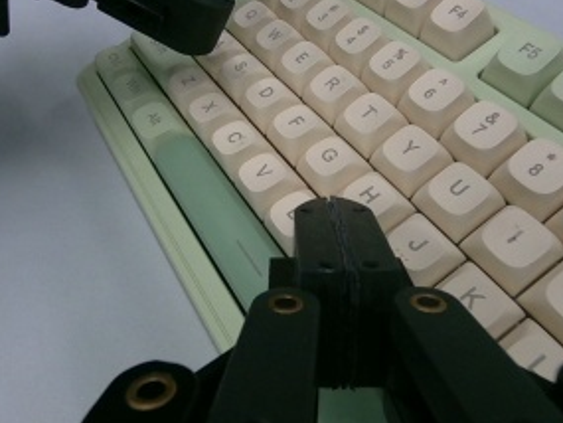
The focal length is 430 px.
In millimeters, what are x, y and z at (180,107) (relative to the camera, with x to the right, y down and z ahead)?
(-38, -39, 161)

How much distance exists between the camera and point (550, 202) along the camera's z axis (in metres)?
0.10

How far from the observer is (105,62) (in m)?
0.19

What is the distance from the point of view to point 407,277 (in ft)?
0.25

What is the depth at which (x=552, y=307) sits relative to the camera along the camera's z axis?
0.10 metres

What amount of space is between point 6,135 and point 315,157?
0.572 ft

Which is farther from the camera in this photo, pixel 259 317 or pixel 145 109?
pixel 145 109

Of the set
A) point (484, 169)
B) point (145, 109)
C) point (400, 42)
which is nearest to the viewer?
point (484, 169)

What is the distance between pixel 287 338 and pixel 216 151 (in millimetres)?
95

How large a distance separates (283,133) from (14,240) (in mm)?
125

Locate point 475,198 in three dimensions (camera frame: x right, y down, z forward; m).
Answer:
(0.051, -0.003, 0.111)

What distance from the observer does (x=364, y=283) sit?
0.07 meters

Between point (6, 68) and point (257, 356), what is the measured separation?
0.27 m

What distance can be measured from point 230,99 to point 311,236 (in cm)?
9.1

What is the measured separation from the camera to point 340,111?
5.51 inches

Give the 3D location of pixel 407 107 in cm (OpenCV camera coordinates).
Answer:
(4.0, -3.2, 13.3)

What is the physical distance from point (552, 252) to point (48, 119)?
225 millimetres

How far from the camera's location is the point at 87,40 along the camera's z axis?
24.8cm

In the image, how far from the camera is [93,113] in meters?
0.18

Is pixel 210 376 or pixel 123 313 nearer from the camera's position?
pixel 210 376

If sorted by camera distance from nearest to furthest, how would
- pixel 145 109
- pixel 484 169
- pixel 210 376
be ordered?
pixel 210 376 → pixel 484 169 → pixel 145 109

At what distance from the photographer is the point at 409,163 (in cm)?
12.2

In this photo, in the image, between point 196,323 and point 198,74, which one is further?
point 198,74
